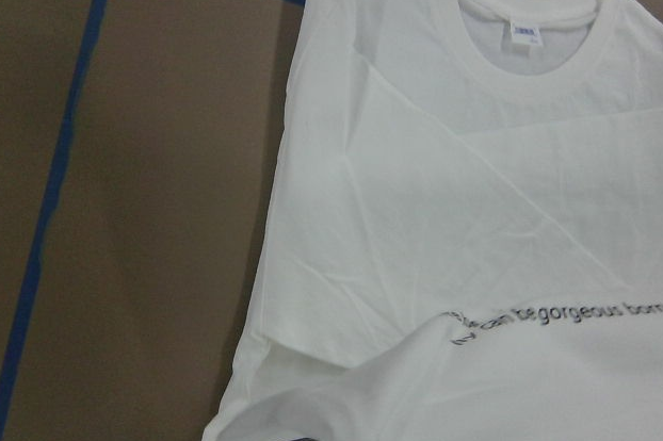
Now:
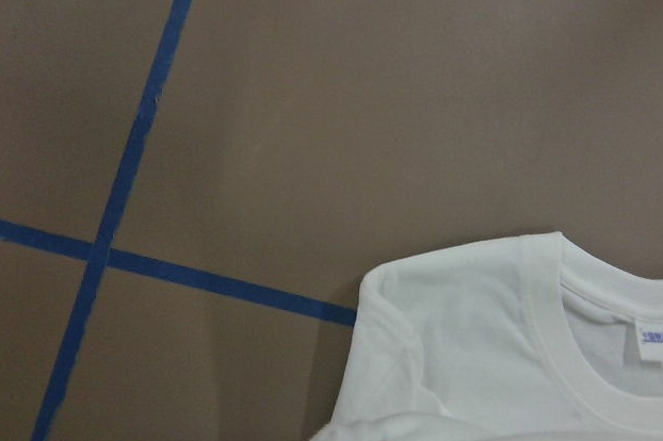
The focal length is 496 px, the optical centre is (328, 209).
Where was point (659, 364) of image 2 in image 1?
[526, 51]
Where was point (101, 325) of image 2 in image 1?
out of view
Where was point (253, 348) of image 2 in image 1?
[233, 15]
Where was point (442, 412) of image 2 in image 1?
[371, 68]
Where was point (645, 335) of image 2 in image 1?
[517, 28]
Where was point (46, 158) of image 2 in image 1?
out of view
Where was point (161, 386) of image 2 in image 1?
[168, 35]
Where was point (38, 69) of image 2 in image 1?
out of view
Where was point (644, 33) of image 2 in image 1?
out of view
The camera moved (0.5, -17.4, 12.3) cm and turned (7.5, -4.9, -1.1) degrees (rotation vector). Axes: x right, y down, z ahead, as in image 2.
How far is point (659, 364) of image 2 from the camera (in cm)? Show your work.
Same point in image 1: (526, 51)
Lens distortion: small
Without the rotation = (526, 51) rotated by (-7.5, 4.9, 1.1) degrees = (572, 120)
Parallax in y = 120 - 364 = -244 px
Pixels from centre = 120 - 209 = -89 px
Depth = (focal length · move down - pixels from centre · move ahead) / parallax = (496 · (-17.4) - (-89) · 12.3) / (-244) = (-8630.4 - (-1094.7)) / (-244) = -7535.7 / (-244) = 30.9 cm
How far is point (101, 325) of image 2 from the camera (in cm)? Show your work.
Same point in image 1: out of view, so can't triangulate
Depth ≈ 26.2 cm
